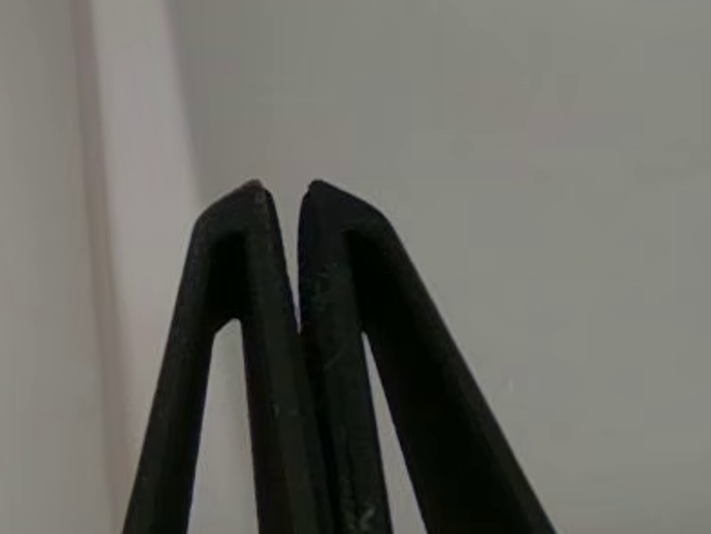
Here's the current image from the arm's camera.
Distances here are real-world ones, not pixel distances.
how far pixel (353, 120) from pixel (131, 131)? roughly 0.202 meters
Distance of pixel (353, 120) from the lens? Approximately 0.368 meters.
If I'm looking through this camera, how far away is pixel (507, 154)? Close to 0.373 meters.
